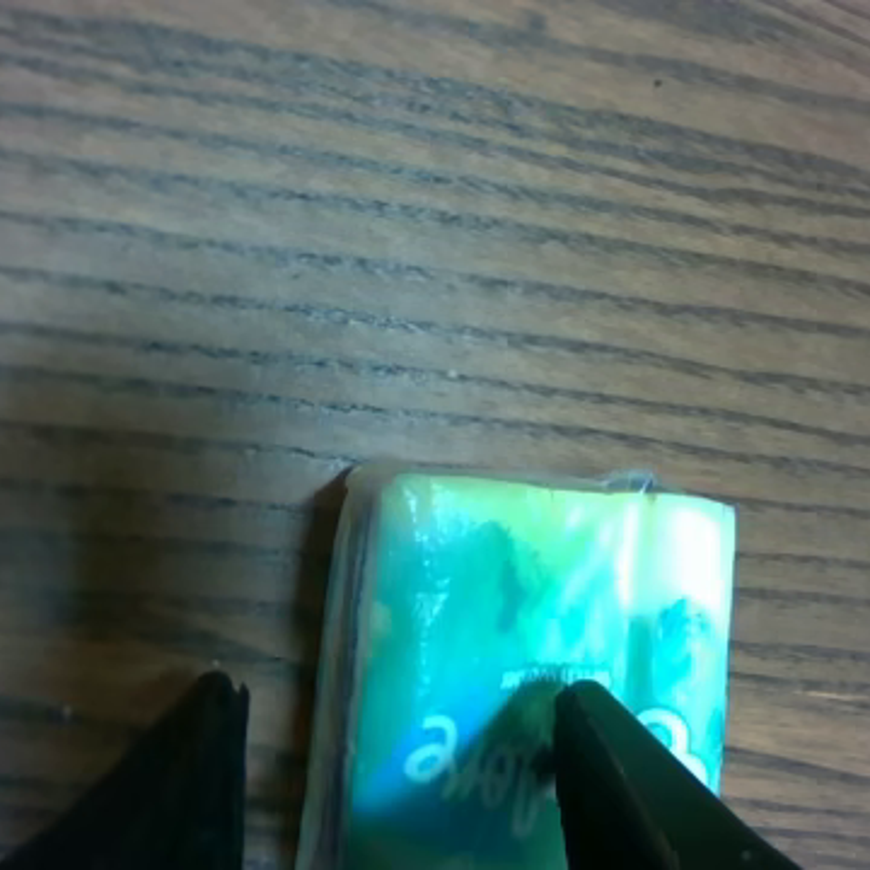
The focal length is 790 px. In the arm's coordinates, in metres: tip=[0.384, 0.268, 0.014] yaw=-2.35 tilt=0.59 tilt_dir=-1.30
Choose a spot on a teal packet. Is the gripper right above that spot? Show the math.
Teal packet: pixel (523, 583)
Where the gripper would land: (421, 719)
Offset right in the image ~ 0.009 m
Offset up in the image ~ 0.018 m
Image right, in the arm's axes = (cos(yaw), sin(yaw)) = (cos(-2.35), sin(-2.35)) = (-0.703, -0.711)
Image up, in the arm's axes = (-sin(yaw), cos(yaw)) = (0.711, -0.703)
Move = offset right * image right + offset up * image up = 0.009 * (-0.703, -0.711) + 0.018 * (0.711, -0.703) = (0.006, -0.019) m
New position = tip + move = (0.384, 0.268) + (0.006, -0.019) = (0.390, 0.249) m
Distance to move = sqrt(0.006**2 + (-0.019)**2) = 0.01992 m
Lined up (within 0.02 m)? 0.01992 < 0.02, so yes
